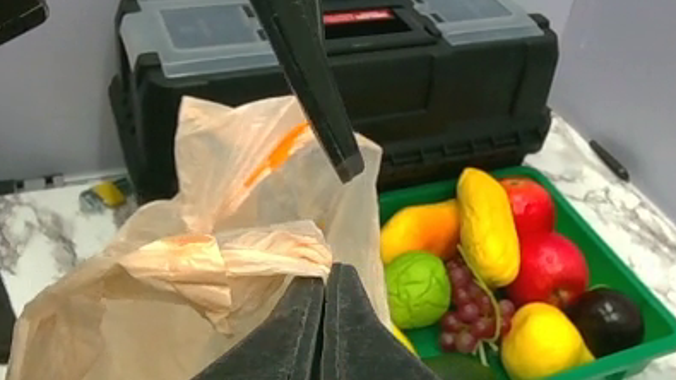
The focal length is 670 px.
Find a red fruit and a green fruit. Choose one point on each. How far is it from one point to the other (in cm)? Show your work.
Red fruit: pixel (551, 274), depth ≈ 59.7 cm
Green fruit: pixel (418, 290), depth ≈ 57.5 cm
Gap across the image ≈ 12.1 cm
Depth gap = 59.7 − 57.5 = 2.2 cm
Distance = √(gap across the image² + depth gap²) = √(12.1² + 2.2²) = 12.3 cm
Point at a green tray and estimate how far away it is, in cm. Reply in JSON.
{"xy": [666, 334], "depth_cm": 57.2}
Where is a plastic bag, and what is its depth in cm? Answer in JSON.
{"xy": [194, 273], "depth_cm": 13.7}
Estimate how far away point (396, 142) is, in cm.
62.3
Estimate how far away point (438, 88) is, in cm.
61.0
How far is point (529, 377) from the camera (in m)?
0.54
